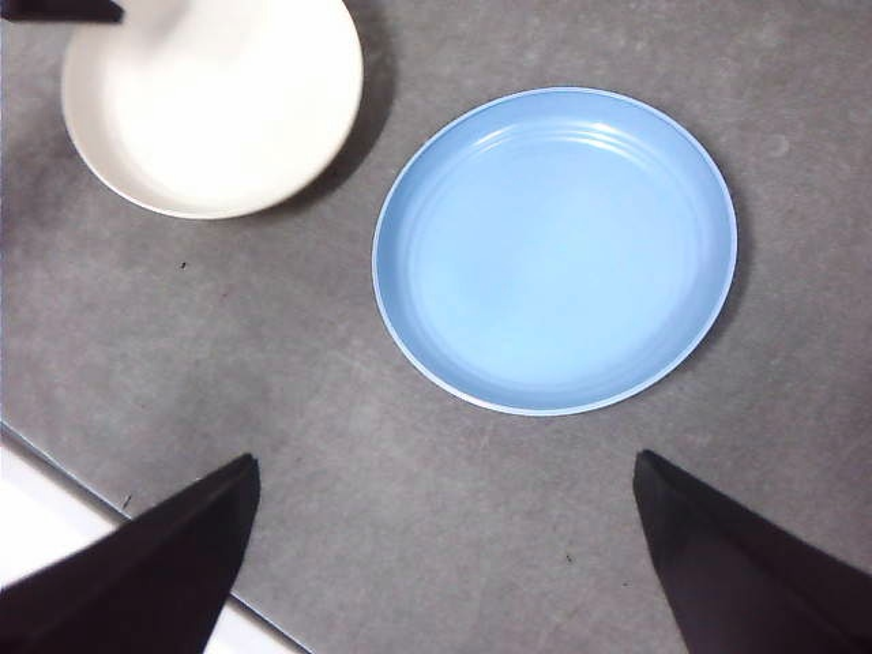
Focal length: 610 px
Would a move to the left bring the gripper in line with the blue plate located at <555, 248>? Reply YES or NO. NO
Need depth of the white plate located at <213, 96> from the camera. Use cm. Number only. 45.4
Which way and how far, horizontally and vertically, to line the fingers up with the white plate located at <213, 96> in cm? 17.2 left and 6.5 up
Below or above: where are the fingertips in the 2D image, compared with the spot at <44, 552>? above
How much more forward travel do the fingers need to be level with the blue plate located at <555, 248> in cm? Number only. 24.9
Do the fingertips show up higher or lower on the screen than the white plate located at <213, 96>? lower
